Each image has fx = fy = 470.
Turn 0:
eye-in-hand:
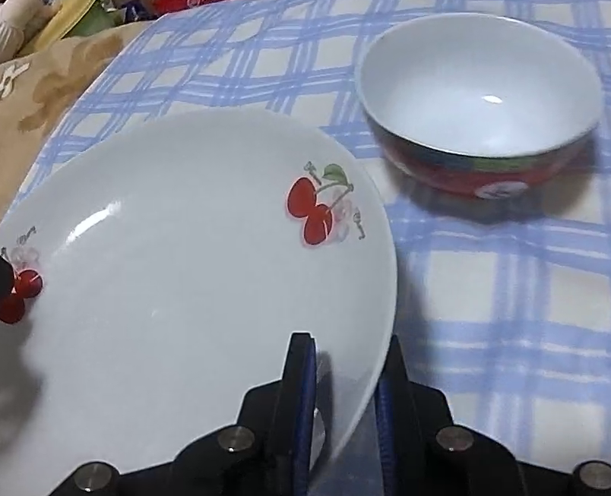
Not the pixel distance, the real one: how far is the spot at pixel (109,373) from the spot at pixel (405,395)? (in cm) 12.2
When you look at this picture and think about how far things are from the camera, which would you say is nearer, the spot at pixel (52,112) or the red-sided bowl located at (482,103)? red-sided bowl located at (482,103)
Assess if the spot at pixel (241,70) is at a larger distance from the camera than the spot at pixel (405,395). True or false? true
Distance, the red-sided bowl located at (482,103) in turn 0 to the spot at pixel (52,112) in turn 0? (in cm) 39.2
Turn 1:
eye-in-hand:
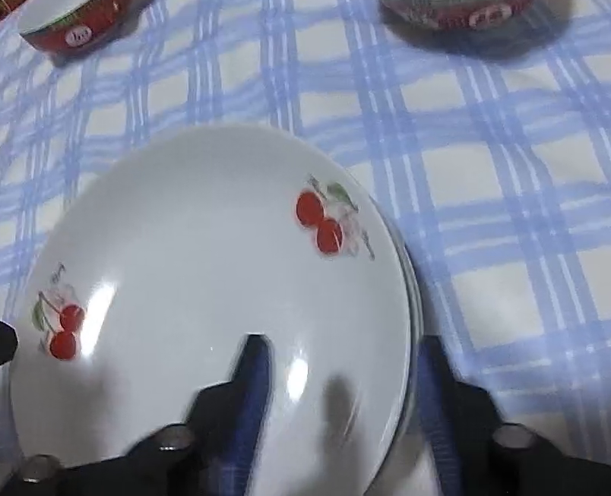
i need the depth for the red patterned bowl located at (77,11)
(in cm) 29.1
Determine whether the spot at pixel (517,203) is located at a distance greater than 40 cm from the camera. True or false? false
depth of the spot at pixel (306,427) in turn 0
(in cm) 8.9
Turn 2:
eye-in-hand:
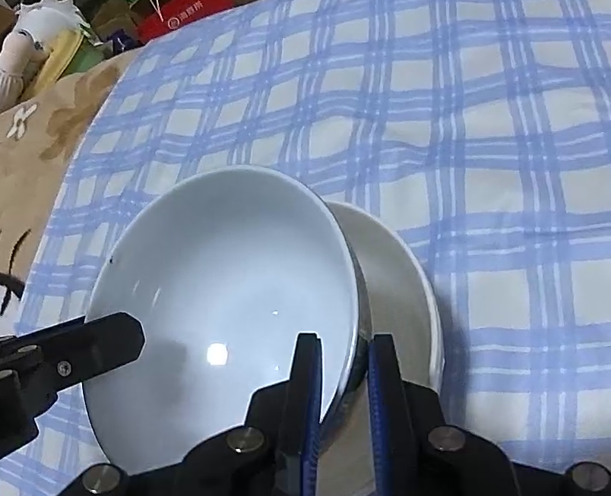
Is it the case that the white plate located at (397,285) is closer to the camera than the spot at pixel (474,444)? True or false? false
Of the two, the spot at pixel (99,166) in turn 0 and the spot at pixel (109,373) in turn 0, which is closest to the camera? spot at pixel (109,373) in turn 0
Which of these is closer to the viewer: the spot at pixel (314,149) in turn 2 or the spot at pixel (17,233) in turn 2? spot at pixel (314,149) in turn 2
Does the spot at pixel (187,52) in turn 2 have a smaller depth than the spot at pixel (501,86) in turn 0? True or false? false
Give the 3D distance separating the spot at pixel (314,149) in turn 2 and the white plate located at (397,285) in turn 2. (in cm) 15.1
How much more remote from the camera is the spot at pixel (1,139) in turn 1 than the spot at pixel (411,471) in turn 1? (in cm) 18.5
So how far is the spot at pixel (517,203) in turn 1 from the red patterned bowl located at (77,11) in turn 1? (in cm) 32.7
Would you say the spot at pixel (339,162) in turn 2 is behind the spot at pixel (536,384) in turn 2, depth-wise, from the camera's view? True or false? true
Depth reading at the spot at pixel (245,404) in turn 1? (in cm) 9.2
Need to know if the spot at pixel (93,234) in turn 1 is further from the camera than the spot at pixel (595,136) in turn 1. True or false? true
